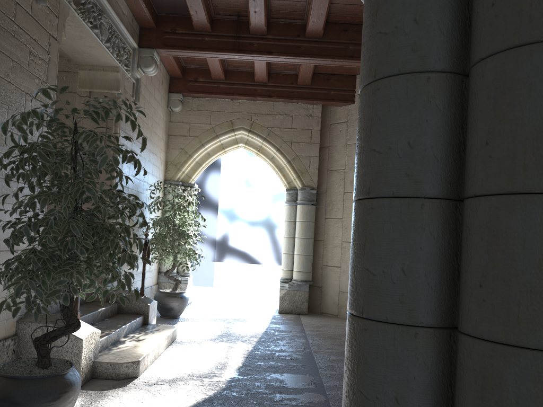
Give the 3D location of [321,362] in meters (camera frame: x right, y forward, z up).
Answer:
(0.41, 3.88, -1.13)

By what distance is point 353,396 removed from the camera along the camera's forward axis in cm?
91

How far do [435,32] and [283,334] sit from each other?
4376 millimetres

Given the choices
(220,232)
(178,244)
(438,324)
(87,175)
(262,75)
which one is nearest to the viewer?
(438,324)

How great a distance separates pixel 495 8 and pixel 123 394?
2763 mm

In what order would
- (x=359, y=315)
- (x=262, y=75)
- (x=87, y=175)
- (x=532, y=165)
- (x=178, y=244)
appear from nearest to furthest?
1. (x=532, y=165)
2. (x=359, y=315)
3. (x=87, y=175)
4. (x=178, y=244)
5. (x=262, y=75)

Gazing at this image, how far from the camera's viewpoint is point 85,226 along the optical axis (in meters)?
2.18

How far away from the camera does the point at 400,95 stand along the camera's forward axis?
34.5 inches

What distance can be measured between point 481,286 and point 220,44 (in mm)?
4766

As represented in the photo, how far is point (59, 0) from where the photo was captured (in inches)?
125

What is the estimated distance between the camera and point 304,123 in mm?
6580

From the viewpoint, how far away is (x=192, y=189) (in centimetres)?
666

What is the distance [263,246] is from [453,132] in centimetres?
756

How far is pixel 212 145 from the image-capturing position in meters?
6.63

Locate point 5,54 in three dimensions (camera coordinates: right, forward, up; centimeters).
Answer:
(-147, 260, 95)

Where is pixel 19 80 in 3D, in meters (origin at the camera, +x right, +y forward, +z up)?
(-1.48, 2.76, 0.85)

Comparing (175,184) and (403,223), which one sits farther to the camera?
(175,184)

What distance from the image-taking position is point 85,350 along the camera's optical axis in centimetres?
292

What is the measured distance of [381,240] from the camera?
0.88 m

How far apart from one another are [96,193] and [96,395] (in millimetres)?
1353

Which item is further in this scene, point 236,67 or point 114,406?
point 236,67

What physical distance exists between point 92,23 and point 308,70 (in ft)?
9.58

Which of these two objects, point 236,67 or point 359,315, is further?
point 236,67
